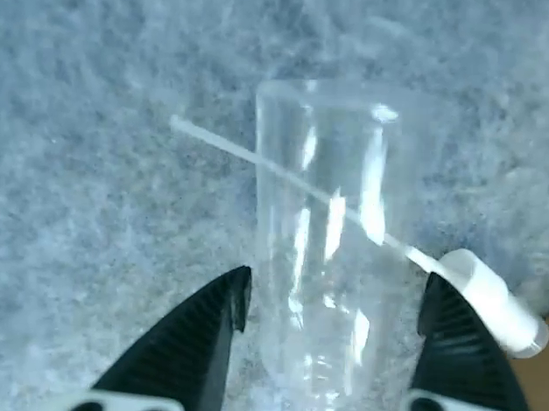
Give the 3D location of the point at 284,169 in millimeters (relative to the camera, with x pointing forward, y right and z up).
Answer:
(129, 3, 12)

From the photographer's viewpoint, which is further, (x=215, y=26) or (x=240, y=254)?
(x=240, y=254)

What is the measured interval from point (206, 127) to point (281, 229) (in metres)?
0.041

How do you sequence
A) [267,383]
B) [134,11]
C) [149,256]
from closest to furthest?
[134,11]
[149,256]
[267,383]

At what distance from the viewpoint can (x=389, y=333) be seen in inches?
6.40

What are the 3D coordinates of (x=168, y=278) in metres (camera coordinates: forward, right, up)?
(0.143, -0.038, -0.026)

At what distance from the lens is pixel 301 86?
0.408ft

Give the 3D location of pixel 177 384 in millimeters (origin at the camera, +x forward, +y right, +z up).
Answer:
(82, -20, -37)

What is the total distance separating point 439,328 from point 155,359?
0.222ft

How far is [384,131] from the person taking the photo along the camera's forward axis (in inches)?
5.17

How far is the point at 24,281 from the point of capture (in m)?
0.136

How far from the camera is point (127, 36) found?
11.4cm

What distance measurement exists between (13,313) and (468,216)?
0.551 feet

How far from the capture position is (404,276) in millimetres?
152

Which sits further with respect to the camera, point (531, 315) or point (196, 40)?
point (531, 315)

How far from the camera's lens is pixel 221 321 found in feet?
0.332

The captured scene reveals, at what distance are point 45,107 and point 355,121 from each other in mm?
94

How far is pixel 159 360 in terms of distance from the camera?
8.7 centimetres

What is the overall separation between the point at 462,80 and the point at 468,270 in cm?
6.7

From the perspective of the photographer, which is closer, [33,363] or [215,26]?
[215,26]

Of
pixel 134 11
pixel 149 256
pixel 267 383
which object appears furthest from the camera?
pixel 267 383

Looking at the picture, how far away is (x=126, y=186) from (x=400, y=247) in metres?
0.099

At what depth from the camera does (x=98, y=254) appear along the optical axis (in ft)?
0.447
